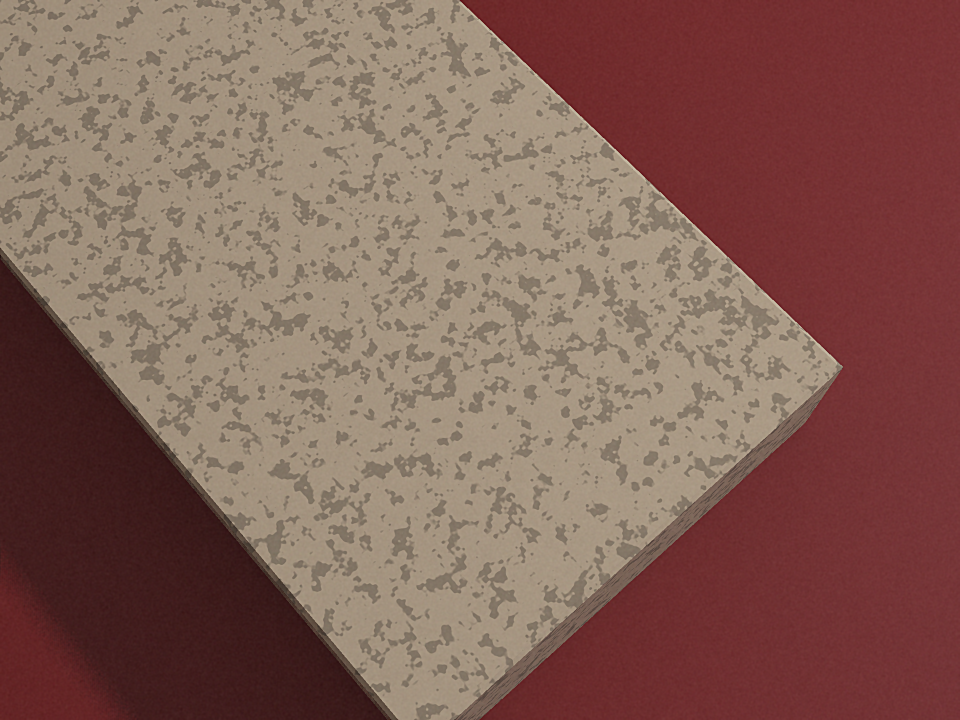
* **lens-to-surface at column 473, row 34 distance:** 26.7 cm
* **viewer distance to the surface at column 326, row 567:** 23.1 cm
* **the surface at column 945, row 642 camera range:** 25.9 cm
